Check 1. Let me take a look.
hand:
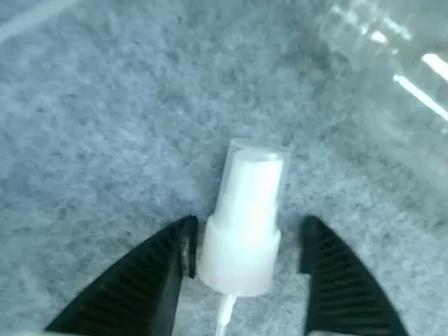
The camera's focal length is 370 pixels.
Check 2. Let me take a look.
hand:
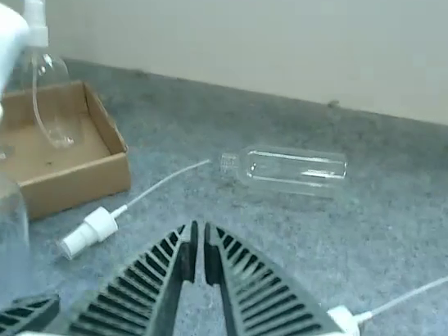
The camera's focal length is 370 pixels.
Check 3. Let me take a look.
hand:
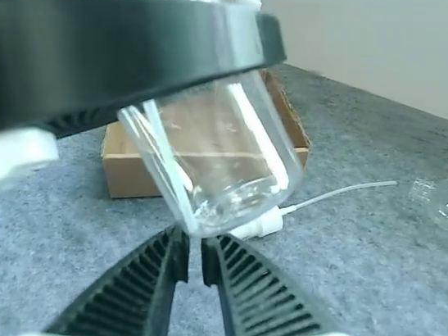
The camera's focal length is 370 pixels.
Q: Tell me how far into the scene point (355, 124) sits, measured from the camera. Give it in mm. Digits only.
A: 395
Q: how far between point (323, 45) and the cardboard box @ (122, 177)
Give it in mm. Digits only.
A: 320
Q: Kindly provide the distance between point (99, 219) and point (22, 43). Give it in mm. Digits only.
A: 223
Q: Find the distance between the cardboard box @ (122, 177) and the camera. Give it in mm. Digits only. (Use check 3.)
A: 274
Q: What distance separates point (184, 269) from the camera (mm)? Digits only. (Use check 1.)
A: 117
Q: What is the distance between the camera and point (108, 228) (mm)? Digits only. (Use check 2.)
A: 291
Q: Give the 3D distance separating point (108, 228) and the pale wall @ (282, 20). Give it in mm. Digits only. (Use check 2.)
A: 300
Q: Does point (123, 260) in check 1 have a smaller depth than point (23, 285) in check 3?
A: yes
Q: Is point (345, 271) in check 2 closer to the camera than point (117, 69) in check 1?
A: no
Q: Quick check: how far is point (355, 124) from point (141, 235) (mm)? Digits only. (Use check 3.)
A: 258
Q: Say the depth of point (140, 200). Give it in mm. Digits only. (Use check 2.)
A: 330
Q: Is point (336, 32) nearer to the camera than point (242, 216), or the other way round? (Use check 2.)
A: point (242, 216)
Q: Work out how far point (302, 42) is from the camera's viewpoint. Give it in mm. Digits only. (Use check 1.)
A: 110
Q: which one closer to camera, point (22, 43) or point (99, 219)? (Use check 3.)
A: point (22, 43)
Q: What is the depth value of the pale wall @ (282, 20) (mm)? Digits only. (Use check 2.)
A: 425
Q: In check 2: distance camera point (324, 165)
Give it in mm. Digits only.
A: 375
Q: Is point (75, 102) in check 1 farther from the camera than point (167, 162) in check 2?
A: no
